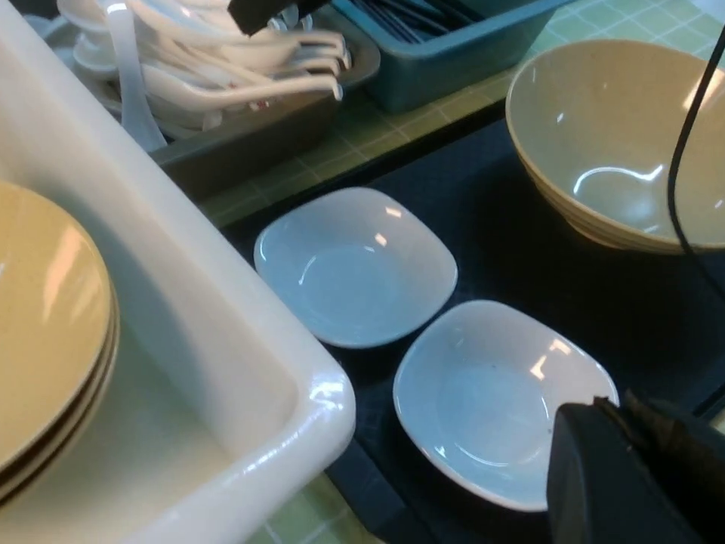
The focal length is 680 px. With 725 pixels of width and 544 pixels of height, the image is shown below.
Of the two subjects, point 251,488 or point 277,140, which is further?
point 277,140

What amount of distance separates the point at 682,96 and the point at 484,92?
166 millimetres

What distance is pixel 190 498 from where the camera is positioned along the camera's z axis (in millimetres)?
249

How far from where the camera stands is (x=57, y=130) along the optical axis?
0.382 metres

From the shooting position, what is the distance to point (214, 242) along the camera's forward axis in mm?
319

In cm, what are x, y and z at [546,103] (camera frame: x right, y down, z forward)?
(14.6, -13.4, 54.5)

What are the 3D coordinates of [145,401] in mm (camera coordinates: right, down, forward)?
(-134, 80, 419)

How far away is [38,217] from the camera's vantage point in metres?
0.380

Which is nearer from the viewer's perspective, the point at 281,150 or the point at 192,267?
the point at 192,267

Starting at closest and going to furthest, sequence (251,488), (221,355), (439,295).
(251,488) < (221,355) < (439,295)

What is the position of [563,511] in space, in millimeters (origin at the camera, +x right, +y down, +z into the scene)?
(31, 38, 107)

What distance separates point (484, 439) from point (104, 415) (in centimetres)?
23.1

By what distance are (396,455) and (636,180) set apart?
0.327 metres

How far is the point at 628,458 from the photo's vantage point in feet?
0.313

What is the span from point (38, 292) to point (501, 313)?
283mm

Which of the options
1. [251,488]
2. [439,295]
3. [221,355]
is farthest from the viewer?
[439,295]

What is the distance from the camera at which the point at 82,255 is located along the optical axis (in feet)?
1.192

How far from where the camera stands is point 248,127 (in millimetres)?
460

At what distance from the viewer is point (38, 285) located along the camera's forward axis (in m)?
0.378

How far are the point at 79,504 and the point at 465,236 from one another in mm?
319

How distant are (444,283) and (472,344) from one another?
4.7 cm

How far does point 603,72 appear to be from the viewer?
57.0 cm

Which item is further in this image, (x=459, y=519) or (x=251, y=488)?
(x=459, y=519)
